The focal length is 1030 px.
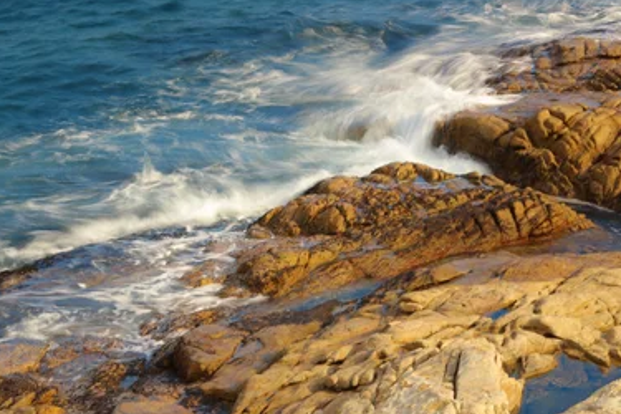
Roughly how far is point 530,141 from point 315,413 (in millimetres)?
8095

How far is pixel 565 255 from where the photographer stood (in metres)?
12.7

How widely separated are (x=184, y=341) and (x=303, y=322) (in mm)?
1408

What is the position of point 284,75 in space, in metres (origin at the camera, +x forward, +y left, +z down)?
(23.48, 0.60, -3.00)

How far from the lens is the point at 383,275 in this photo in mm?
13106

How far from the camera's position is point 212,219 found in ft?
54.0

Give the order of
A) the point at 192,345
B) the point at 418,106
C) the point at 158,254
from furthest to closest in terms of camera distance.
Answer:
1. the point at 418,106
2. the point at 158,254
3. the point at 192,345

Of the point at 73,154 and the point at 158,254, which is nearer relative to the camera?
the point at 158,254

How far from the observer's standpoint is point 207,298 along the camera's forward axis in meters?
13.2

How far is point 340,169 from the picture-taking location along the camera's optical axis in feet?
58.9

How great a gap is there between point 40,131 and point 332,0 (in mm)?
10795

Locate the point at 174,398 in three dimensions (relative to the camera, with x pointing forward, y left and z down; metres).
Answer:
(10.84, 1.43, 2.01)

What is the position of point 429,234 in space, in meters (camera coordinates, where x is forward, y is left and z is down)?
(13.80, -1.60, 0.37)

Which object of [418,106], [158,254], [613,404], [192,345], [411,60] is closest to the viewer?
[613,404]

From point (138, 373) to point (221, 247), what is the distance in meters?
3.68

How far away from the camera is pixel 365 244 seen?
45.7ft

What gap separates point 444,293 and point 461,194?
3.68 meters

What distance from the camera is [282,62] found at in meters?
24.4

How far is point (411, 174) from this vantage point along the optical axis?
15975mm

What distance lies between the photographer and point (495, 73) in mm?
19898

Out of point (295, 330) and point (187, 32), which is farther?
point (187, 32)

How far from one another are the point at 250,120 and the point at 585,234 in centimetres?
872

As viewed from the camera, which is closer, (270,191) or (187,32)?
(270,191)
